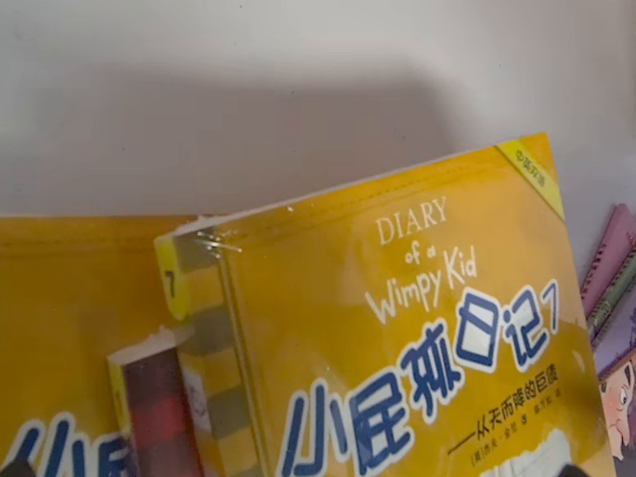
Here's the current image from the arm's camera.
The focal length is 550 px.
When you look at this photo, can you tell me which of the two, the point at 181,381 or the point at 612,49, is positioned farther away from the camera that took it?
the point at 612,49
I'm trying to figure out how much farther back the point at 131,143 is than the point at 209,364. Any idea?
1.5 inches
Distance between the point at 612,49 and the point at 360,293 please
11.9 inches
